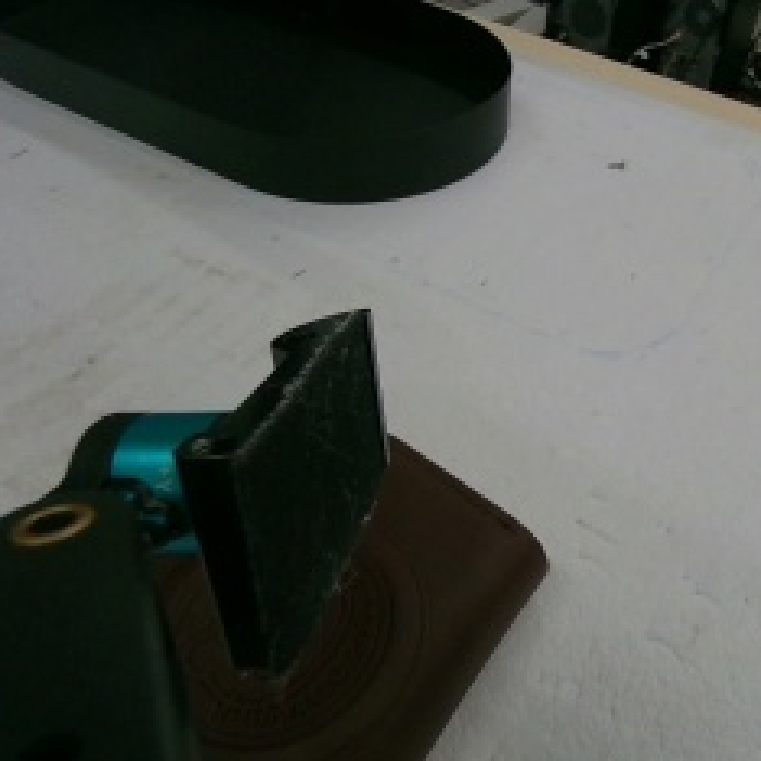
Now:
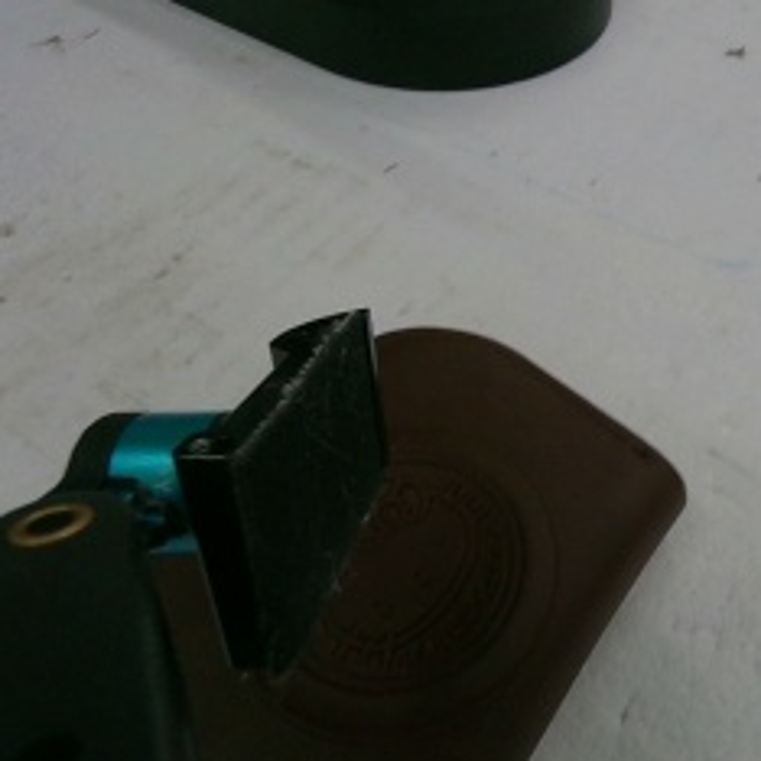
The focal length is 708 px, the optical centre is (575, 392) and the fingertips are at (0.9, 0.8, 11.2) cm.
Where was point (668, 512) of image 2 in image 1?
[531, 578]
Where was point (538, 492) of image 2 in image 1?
[410, 563]
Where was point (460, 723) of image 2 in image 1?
out of view
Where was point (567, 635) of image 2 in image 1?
[431, 689]
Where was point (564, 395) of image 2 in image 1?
[437, 474]
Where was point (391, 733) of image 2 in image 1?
out of view
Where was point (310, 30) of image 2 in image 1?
[228, 151]
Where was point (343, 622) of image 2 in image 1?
[225, 687]
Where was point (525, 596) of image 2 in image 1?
[393, 655]
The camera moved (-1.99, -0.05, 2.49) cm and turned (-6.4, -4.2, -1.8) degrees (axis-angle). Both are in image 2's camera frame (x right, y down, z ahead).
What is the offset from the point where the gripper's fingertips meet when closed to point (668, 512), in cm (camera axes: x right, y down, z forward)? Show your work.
In image 1: (531, 578)
Lens distortion: small
With the camera's turn undone = (531, 578) rotated by (6.4, 4.2, 1.8) degrees = (579, 495)
Parallax in x = 579 - 668 = -89 px
Pixels from centre = 579 - 575 = 4 px
Depth = (focal length · move right - pixels from centre · move ahead) / parallax = (708 · (-1.99) - 4 · 2.49) / (-89) = (-1408.92 - 9.96) / (-89) = -1418.88 / (-89) = 15.9 cm
Right of the camera = (x - centre x) · depth / focal length = (668 - 575) · 15.9 / 708 = 2.1 cm
Down from the camera = (y - centre y) · depth / focal length = (512 - 392) · 15.9 / 708 = 2.7 cm
From the fingertips = (right, down, depth) - fingertips = (2.1, 2.7, 15.9) - (0.9, 0.8, 11.2) = (1.2, 1.9, 4.7) cm
Would closing now pinch that exact spot? no
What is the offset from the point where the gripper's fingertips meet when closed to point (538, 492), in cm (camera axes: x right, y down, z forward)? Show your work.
In image 1: (410, 563)
Lens distortion: small
With the camera's turn undone = (410, 563) rotated by (6.4, 4.2, 1.8) degrees = (463, 475)
Parallax in x = 463 - 538 = -75 px
Pixels from centre = 463 - 575 = -112 px
Depth = (focal length · move right - pixels from centre · move ahead) / parallax = (708 · (-1.99) - (-112) · 2.49) / (-75) = (-1408.92 - (-278.88)) / (-75) = -1130.04 / (-75) = 15.1 cm
Right of the camera = (x - centre x) · depth / focal length = (538 - 575) · 15.1 / 708 = -0.8 cm
Down from the camera = (y - centre y) · depth / focal length = (492 - 392) · 15.1 / 708 = 2.1 cm
From the fingertips = (right, down, depth) - fingertips = (-0.8, 2.1, 15.1) - (0.9, 0.8, 11.2) = (-1.7, 1.3, 3.9) cm
Would closing now pinch that exact spot? no
